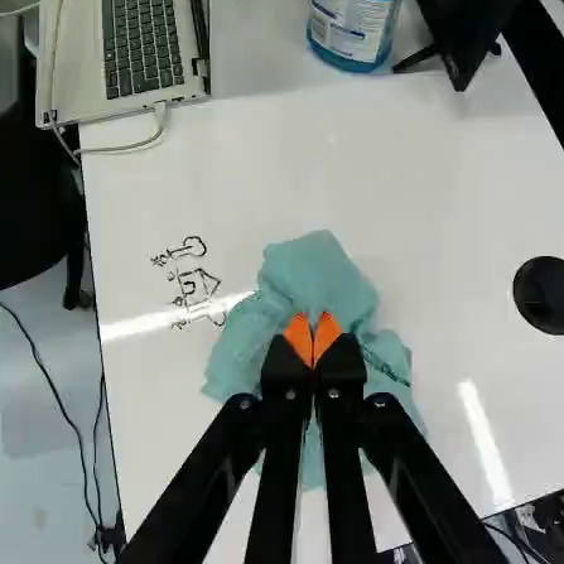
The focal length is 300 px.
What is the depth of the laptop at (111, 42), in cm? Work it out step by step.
Physical span ≈ 22.5 cm
Opposite edges: (41, 42), (207, 42)
Apparent span = 207 - 41 = 166 px
Distance from the camera = focal length * physical span / apparent span = 300 * 22.5 / 166 = 40.7 cm
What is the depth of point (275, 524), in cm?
8.3
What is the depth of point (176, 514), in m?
0.085
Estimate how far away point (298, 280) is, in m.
0.203
